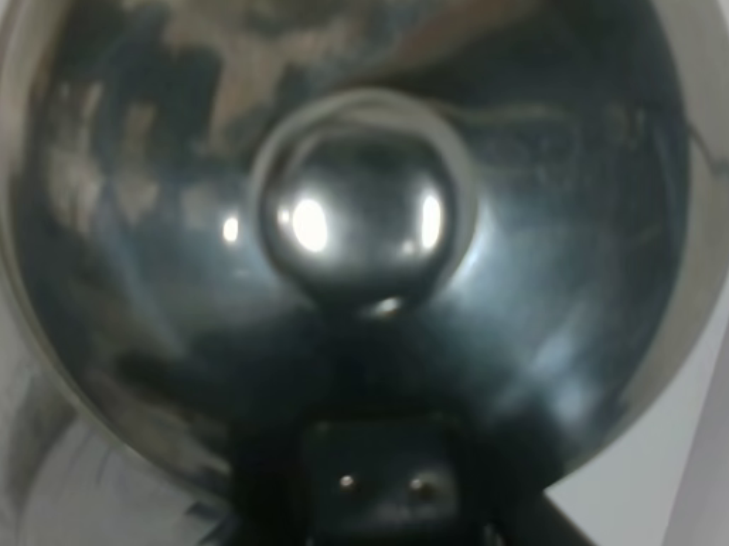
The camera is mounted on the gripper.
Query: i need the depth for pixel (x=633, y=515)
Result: ~54.6 cm
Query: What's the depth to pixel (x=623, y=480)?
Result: ~50.8 cm
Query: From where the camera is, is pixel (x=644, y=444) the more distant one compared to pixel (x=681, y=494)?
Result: no
